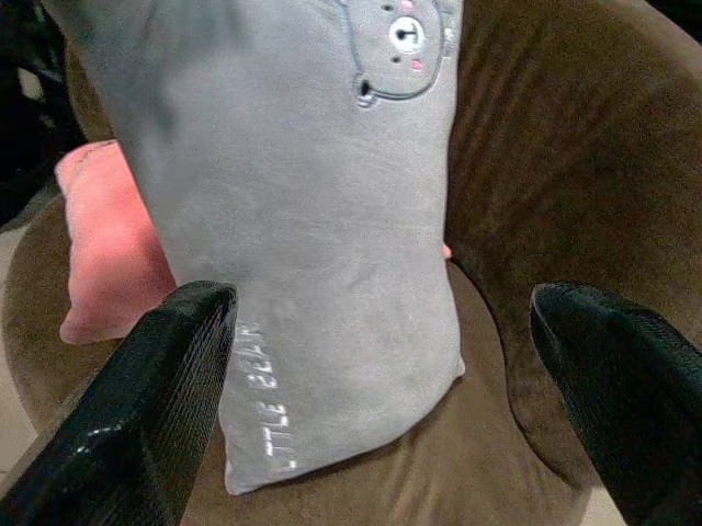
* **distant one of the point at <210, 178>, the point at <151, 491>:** The point at <210, 178>
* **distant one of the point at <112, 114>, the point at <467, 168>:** The point at <467, 168>
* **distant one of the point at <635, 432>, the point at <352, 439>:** The point at <352, 439>
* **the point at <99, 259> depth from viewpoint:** 0.38 m
